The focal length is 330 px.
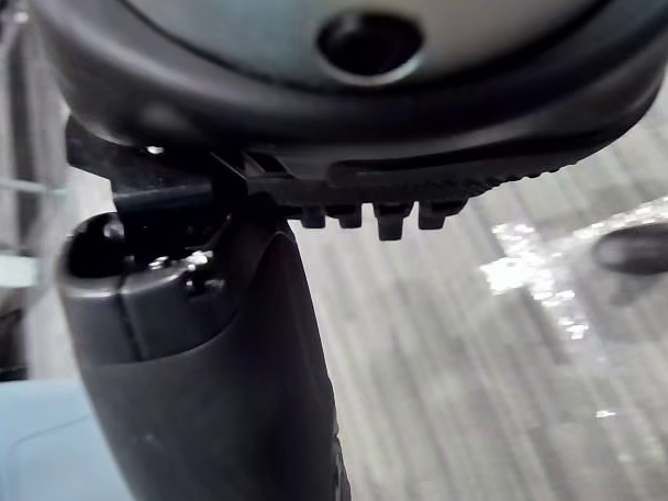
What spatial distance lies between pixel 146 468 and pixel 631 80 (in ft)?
0.35

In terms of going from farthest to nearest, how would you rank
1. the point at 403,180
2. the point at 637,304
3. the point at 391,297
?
the point at 391,297
the point at 637,304
the point at 403,180

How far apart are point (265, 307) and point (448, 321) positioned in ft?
2.10

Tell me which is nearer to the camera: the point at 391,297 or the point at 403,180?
the point at 403,180

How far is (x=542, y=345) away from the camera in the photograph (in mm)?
562

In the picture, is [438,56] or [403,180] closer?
[438,56]

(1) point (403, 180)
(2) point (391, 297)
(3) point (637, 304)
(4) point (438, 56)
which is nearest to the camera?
(4) point (438, 56)

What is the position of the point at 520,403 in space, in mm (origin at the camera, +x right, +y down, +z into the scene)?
(327, 270, 572)

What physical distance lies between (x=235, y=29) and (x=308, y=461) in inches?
3.23

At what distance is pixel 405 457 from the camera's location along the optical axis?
2.212 ft

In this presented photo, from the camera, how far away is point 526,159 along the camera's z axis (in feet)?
0.20

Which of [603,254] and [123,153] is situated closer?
[123,153]

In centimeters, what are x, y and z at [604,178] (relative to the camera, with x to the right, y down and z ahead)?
(43.8, -11.6, 53.4)

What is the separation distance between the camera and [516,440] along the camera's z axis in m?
0.57

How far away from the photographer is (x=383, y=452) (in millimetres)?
702

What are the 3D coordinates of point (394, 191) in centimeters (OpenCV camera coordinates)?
(1.4, -1.3, 7.5)

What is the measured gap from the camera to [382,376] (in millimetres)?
708

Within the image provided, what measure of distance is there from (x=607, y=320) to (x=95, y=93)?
0.68 meters

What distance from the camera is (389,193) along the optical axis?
0.08 metres

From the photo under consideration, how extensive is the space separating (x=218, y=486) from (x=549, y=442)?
2.229 ft

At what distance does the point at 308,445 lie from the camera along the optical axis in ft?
0.24

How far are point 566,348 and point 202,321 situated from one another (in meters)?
0.66

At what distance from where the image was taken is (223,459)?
61 millimetres
